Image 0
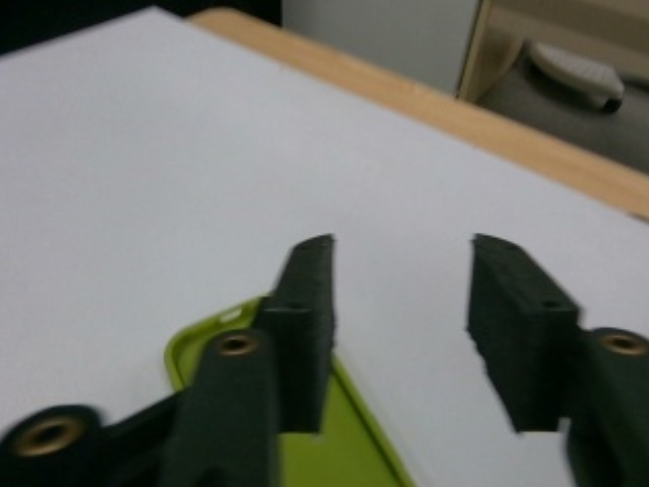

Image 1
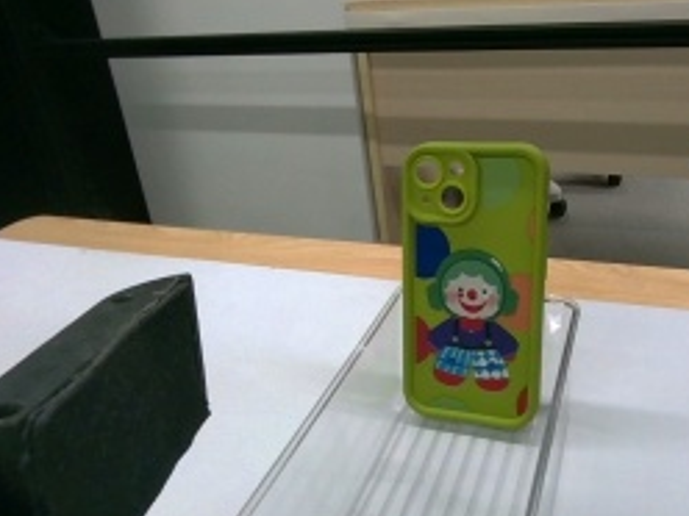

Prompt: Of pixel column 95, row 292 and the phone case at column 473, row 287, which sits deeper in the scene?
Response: pixel column 95, row 292

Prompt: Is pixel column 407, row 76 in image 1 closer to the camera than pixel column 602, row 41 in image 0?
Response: no

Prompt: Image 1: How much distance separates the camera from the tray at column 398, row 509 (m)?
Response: 0.289 m

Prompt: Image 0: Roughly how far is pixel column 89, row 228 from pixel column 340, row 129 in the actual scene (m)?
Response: 0.203 m

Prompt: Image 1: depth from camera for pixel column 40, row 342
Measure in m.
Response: 0.485 m

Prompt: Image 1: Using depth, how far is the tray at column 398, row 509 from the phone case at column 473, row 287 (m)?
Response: 0.116 m

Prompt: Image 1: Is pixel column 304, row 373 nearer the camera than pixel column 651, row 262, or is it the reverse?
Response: pixel column 304, row 373

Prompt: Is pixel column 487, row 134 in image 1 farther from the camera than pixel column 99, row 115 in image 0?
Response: yes

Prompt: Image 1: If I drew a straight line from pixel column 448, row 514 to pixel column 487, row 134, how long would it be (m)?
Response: 1.311 m

